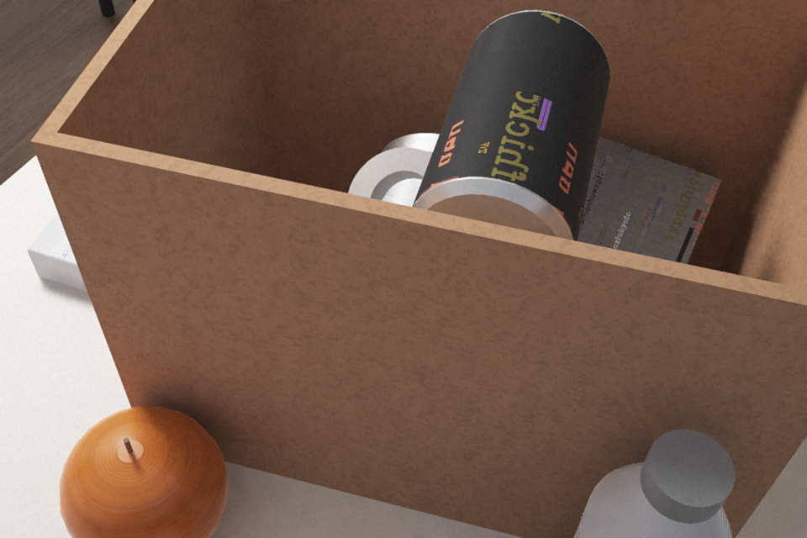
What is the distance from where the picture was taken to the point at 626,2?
0.460 meters

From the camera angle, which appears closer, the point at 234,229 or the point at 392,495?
the point at 234,229

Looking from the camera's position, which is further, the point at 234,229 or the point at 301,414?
the point at 301,414

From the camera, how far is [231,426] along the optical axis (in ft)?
1.565

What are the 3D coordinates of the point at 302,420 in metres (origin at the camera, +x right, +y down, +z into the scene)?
(-0.048, 0.072, 0.453)

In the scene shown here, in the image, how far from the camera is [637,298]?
12.82 inches

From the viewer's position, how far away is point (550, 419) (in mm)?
397

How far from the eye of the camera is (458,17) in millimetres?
491

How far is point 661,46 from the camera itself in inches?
18.64

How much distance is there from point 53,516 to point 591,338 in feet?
0.991

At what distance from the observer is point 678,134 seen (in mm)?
511

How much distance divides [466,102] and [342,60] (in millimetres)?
162

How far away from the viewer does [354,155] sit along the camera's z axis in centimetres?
58.7

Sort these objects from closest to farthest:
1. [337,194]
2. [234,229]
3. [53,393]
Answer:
[337,194] < [234,229] < [53,393]

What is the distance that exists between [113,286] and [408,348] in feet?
0.426

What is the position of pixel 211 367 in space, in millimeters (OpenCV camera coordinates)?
(-88, 45, 438)

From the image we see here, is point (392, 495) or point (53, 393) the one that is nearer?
point (392, 495)

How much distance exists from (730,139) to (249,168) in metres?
0.274

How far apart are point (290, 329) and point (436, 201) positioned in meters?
0.088

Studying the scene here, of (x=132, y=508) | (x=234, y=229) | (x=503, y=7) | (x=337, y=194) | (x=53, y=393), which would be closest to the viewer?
(x=337, y=194)

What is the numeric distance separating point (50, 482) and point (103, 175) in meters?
0.222

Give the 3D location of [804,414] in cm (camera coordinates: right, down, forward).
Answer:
(14.8, 5.4, 35.0)

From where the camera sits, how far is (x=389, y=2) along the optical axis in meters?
0.496
